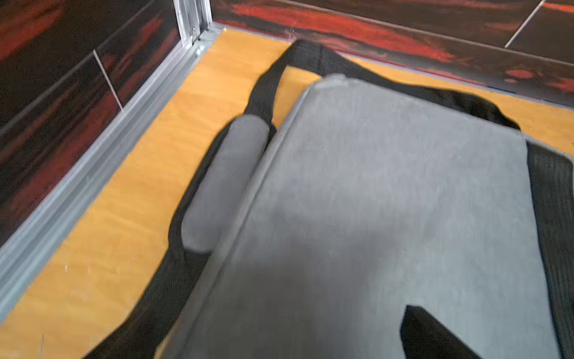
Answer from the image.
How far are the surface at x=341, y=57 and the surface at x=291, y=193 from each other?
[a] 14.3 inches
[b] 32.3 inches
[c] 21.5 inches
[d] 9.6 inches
d
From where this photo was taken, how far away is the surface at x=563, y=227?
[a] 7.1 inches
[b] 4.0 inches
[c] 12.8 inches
a
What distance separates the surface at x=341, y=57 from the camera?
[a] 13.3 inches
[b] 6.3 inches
a
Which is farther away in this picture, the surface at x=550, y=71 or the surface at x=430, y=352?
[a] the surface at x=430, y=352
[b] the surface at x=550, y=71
b
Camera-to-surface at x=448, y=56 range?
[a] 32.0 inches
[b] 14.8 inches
b
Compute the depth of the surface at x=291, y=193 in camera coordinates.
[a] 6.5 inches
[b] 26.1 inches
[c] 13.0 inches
a
